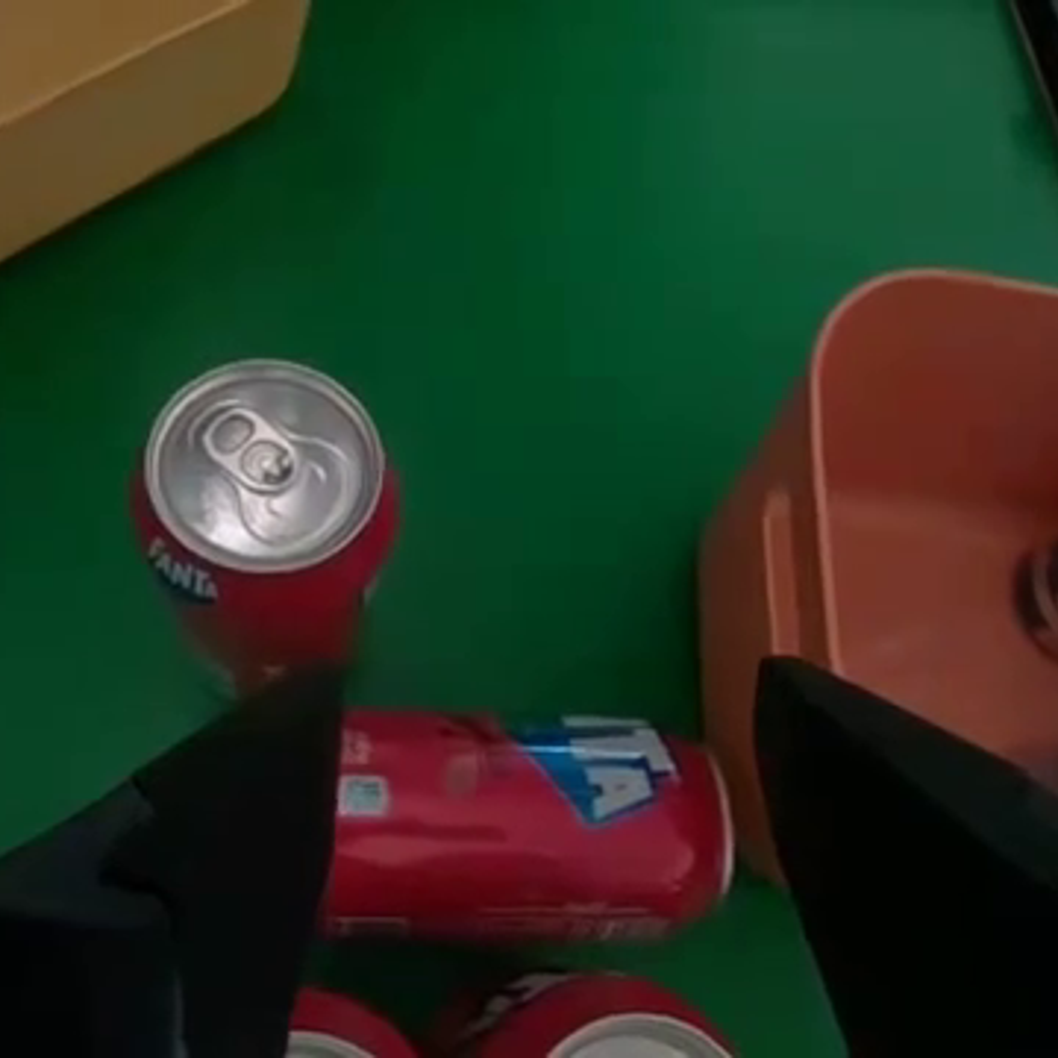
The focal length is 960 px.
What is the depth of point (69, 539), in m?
0.331
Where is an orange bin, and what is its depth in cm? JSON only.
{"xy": [1006, 407], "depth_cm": 32.6}
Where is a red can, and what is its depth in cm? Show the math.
Position in the image: (536, 833)
Edges: (527, 938), (534, 726)
Size in the image = √((534 - 527)² + (938 - 726)²) = 212 px
Real size ≈ 5.8 cm
Depth = focal length × real size / size in the image = 960 × 5.8 / 212 = 26.3 cm
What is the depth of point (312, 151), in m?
0.411
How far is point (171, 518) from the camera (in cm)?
21.4
